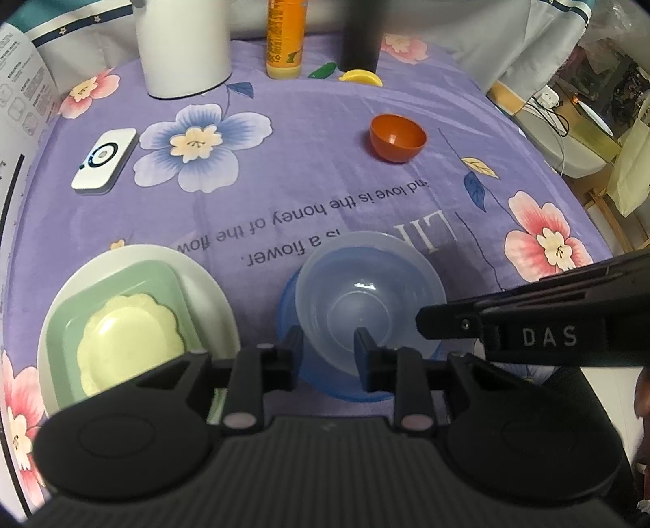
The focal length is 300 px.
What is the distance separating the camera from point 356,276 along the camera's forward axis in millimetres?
192

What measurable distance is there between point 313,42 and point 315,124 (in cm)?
28.4

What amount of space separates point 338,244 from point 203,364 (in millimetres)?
112

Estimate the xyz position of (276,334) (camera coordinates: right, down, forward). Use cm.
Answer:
(-3.8, 5.4, 21.6)

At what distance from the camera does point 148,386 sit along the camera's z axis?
7.2cm

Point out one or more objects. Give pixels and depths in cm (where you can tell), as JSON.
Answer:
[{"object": "clear plastic bowl", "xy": [367, 291]}, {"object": "white plate", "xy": [202, 280], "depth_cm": 21.0}, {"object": "small orange bowl", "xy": [397, 137]}, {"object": "green square plate", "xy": [134, 280], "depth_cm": 20.6}, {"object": "dark cylinder", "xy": [361, 34], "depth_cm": 37.0}, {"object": "pale yellow scalloped dish", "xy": [128, 339], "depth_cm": 18.4}]

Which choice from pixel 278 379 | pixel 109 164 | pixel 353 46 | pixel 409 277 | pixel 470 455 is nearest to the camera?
pixel 470 455

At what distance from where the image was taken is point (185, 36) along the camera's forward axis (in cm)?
28.2

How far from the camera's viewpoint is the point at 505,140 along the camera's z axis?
397mm

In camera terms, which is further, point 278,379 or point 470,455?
point 278,379

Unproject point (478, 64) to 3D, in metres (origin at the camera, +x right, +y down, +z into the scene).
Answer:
(0.378, -0.494, 0.572)

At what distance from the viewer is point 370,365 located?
0.104 metres

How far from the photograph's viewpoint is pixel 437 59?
1.739ft

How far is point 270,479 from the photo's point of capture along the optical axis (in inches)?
1.70

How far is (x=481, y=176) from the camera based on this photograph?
1.100 feet

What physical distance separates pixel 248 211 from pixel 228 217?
0.019m

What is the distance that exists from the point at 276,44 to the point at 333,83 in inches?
4.11

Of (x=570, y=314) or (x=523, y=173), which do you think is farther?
(x=523, y=173)
